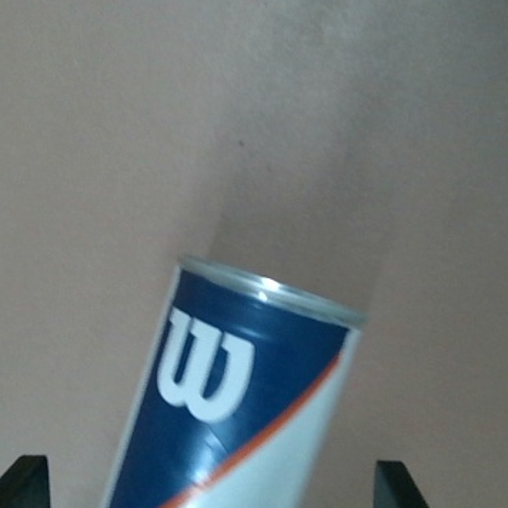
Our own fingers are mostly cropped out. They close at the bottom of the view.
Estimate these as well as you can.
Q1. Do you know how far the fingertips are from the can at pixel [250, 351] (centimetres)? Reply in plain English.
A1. 4.5 cm from the fingertips.

